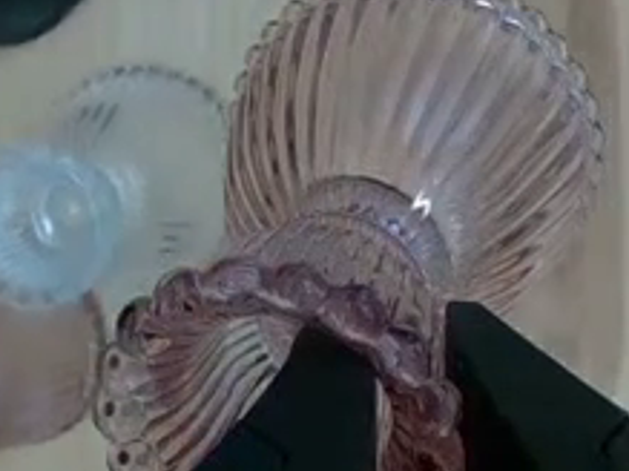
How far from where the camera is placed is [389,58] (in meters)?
0.13

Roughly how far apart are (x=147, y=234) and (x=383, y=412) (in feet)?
0.73

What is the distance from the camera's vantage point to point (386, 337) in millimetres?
94

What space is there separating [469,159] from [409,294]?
32 millimetres

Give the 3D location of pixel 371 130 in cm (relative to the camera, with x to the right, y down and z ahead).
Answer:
(0.8, -1.4, 12.9)

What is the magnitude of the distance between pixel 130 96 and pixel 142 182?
0.03 m

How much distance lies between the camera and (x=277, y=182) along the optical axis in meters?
0.13

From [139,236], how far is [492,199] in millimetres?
193

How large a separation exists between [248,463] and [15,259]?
6.47 inches

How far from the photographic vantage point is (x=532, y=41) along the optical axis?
0.13 meters

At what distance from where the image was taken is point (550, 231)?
136 millimetres

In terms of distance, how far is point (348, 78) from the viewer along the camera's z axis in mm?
133

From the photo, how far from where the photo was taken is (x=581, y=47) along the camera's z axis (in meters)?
0.32

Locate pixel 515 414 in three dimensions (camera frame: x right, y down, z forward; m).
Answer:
(0.017, 0.015, 0.081)

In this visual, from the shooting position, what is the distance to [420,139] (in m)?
0.13

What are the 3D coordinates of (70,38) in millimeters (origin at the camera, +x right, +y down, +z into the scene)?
(-76, -62, 295)

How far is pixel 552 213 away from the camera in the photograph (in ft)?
0.44
